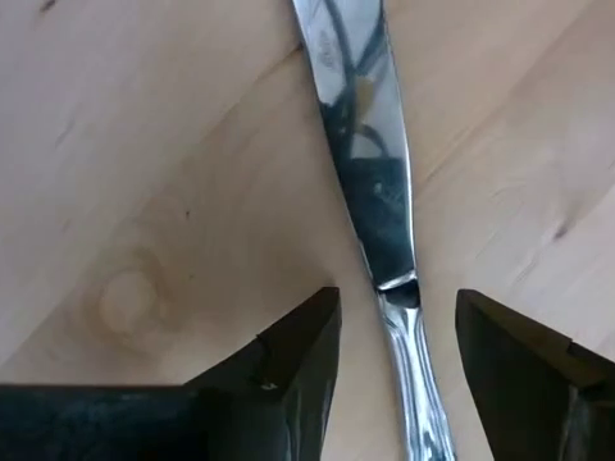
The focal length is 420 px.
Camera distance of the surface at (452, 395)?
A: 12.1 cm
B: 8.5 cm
A
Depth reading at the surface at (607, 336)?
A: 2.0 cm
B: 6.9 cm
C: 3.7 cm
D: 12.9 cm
D
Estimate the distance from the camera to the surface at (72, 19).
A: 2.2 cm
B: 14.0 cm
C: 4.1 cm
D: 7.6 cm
D
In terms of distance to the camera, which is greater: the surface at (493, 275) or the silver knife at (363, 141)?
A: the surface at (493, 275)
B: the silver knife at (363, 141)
A
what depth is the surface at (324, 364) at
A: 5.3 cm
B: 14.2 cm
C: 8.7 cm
C
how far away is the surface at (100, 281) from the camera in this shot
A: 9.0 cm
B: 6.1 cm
A
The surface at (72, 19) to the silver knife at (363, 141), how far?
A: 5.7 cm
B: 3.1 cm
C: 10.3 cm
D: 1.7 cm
A
